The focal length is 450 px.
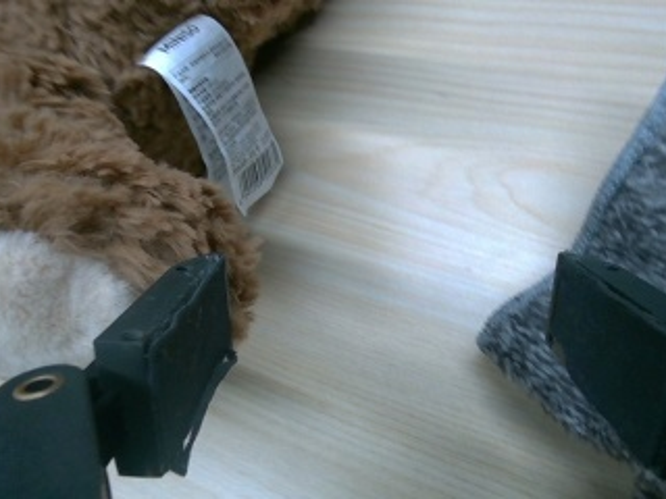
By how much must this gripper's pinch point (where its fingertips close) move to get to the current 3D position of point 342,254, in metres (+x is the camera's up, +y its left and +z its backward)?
(0.004, 0.009, -0.064)

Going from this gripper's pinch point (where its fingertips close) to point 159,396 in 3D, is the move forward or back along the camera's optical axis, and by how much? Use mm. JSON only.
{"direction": "back", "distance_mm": 48}

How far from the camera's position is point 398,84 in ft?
0.707

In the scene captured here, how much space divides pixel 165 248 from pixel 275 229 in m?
0.096

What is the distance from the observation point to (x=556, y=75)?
0.651ft

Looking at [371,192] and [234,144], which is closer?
[234,144]

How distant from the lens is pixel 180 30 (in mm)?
138

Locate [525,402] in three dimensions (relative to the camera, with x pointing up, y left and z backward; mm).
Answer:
(-47, -59, -137)

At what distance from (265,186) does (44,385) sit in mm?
121

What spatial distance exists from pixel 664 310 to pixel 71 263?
0.369 ft

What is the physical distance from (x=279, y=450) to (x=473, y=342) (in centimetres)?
7.2

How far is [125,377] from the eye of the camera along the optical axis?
0.063 metres

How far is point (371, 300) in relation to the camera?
164mm

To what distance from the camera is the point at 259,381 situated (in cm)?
15.9

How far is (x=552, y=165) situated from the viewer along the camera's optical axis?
0.176m

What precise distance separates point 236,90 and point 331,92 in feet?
0.268

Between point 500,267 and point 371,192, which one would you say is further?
point 371,192

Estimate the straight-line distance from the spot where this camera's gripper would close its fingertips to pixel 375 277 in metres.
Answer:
0.057

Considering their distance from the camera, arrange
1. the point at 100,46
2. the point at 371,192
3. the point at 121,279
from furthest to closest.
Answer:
1. the point at 371,192
2. the point at 100,46
3. the point at 121,279

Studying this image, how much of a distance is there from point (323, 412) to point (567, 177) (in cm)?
12.7

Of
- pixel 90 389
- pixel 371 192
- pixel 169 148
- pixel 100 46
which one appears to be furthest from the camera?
pixel 371 192

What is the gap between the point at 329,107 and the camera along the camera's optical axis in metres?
0.217

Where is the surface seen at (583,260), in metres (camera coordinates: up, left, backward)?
(-0.002, -0.050, -0.087)

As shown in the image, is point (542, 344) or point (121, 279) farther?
point (542, 344)

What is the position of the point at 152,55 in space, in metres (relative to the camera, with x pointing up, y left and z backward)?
(0.056, 0.052, -0.132)

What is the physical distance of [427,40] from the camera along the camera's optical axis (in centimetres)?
22.7

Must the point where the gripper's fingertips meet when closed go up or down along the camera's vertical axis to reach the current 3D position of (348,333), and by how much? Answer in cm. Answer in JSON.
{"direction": "down", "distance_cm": 2.3}
